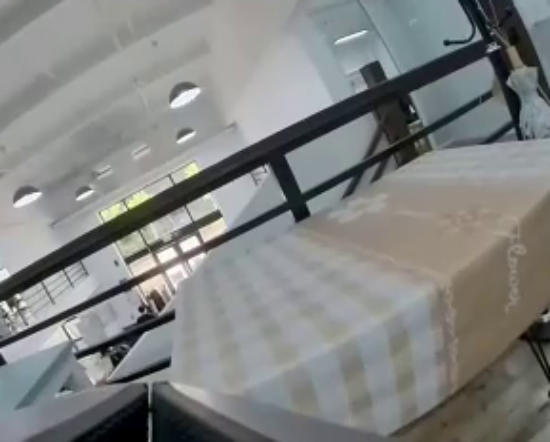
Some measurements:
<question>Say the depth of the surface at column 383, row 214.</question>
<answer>0.70 meters</answer>
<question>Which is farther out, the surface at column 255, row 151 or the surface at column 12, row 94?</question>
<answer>the surface at column 12, row 94</answer>
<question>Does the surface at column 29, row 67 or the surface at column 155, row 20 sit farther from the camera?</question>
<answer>the surface at column 155, row 20</answer>
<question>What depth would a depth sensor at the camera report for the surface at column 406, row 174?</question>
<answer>0.92 meters</answer>
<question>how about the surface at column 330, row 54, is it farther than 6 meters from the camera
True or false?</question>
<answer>false</answer>
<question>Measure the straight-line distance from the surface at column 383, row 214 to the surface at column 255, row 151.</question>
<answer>0.41 meters</answer>
